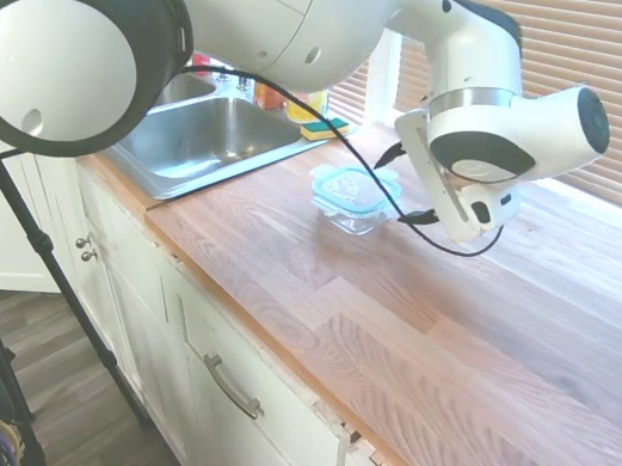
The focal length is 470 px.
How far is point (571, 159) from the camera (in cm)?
46.4
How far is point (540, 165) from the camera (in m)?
0.483
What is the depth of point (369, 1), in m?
0.322
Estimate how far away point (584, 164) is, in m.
0.472
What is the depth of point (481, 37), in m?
0.468
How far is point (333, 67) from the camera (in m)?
0.321
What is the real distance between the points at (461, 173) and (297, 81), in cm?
24.3
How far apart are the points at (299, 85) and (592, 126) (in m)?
0.300
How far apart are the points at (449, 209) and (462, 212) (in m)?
0.019
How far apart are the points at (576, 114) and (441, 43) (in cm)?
14.3
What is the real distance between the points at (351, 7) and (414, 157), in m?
0.387
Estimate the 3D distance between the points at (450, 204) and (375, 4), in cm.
38.0
